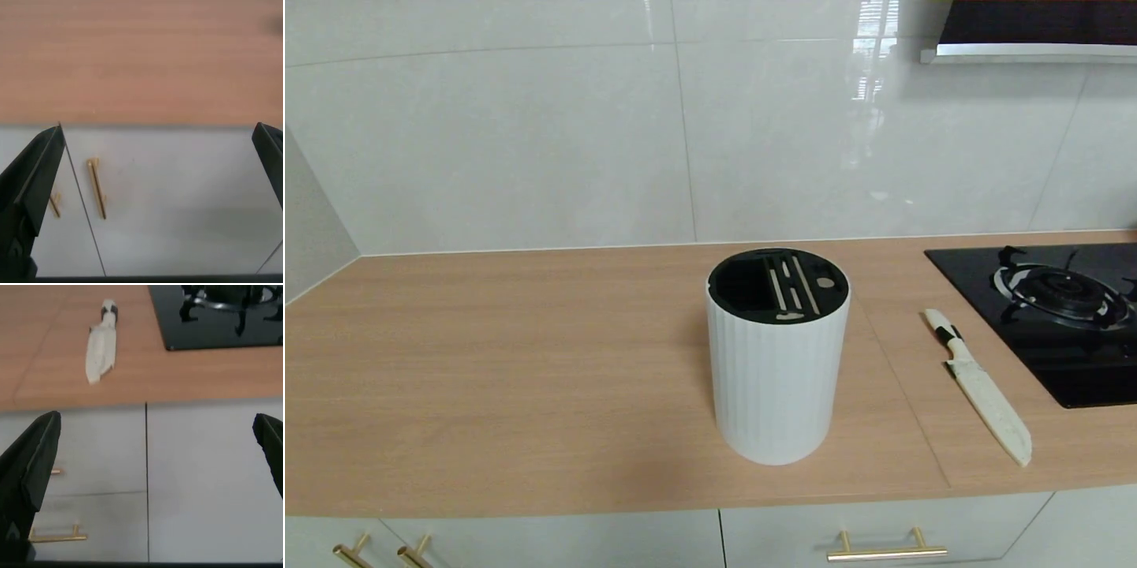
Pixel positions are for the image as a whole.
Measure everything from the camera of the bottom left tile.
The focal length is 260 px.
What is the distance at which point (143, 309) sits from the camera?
47.2 cm

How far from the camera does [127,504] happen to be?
1.841 feet

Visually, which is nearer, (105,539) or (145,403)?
(145,403)

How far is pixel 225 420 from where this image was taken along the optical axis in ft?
1.26

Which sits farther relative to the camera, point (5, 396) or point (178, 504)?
point (178, 504)

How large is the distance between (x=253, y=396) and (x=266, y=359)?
64 mm

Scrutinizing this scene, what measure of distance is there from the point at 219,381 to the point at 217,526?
509 millimetres

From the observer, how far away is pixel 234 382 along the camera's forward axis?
1.046 feet

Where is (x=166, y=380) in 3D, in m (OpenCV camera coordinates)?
(0.032, -0.057, 0.320)

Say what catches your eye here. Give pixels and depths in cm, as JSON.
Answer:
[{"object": "cabinet doors", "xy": [220, 490], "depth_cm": 55.6}]

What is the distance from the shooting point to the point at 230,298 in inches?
19.48

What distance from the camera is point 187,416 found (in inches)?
14.74

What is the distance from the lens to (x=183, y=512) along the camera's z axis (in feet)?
2.03

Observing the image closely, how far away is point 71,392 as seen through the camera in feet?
1.01

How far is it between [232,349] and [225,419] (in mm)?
101

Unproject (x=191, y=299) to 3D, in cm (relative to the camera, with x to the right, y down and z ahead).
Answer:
(9.8, -24.8, 50.0)

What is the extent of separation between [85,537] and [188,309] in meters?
0.54
